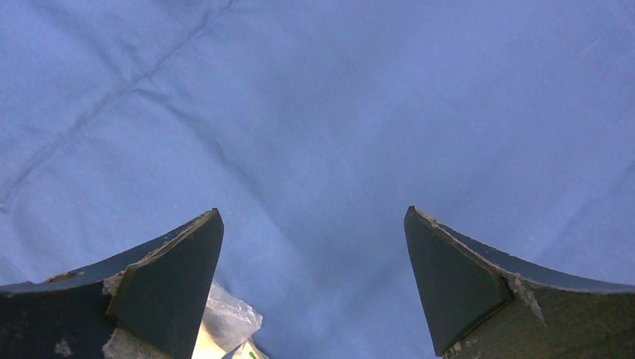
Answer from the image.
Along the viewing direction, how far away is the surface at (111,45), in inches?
9.4 inches
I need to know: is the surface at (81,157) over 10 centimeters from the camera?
yes
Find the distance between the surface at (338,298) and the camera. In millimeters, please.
254 millimeters
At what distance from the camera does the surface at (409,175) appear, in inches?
10.4 inches
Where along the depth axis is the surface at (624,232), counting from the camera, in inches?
11.2 inches
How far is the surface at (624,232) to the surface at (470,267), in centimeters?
30.4 centimeters
